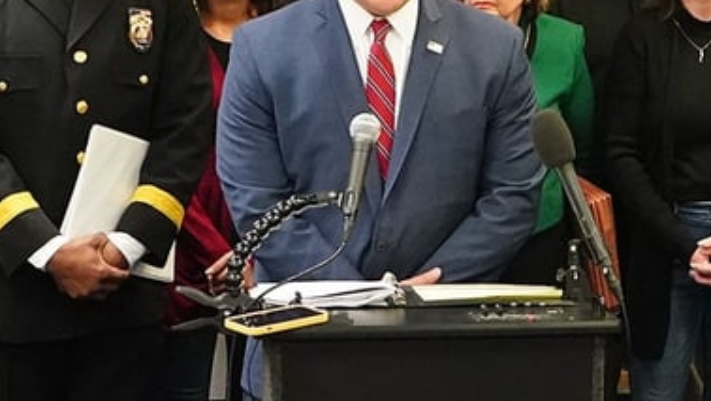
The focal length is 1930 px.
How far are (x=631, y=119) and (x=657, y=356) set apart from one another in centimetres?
55

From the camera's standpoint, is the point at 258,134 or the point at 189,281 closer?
the point at 258,134

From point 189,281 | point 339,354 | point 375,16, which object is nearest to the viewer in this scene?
point 339,354

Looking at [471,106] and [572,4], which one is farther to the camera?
[572,4]

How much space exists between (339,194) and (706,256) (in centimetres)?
143

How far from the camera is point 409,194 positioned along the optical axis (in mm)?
3578

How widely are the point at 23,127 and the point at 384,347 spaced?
120 cm

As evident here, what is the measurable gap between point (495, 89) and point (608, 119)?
0.84 meters

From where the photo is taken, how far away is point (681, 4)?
4.43 m

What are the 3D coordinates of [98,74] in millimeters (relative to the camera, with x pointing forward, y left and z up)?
(3829, 509, 250)

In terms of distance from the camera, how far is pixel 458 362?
2.93 metres

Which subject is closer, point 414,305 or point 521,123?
point 414,305

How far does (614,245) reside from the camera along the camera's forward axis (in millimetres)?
4366

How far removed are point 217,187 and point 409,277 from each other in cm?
92

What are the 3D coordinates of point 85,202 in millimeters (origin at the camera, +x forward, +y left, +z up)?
(3797, 531, -4)

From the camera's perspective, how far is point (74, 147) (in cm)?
384

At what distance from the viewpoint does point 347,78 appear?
359 cm

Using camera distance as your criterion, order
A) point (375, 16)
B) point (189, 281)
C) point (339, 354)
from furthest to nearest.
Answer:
point (189, 281) > point (375, 16) > point (339, 354)

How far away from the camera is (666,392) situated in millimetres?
4434

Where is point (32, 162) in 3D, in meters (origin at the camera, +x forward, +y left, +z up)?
(3.82, 0.64, 0.07)

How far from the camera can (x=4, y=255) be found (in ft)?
12.4

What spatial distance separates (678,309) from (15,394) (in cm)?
152

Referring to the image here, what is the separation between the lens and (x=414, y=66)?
11.8 feet
